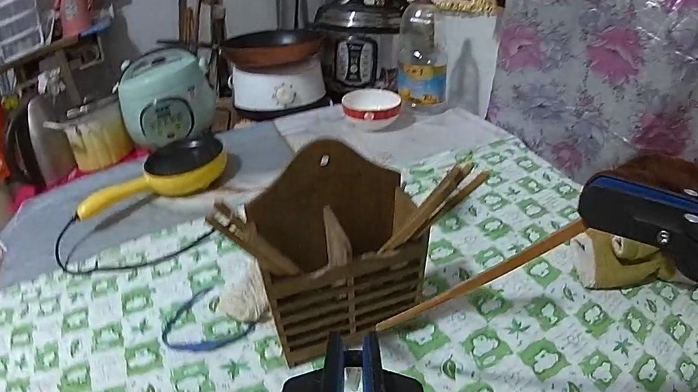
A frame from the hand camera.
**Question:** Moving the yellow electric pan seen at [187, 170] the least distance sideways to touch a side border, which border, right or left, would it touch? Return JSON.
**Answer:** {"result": "left"}

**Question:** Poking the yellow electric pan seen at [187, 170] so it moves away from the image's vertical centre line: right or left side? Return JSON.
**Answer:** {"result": "right"}

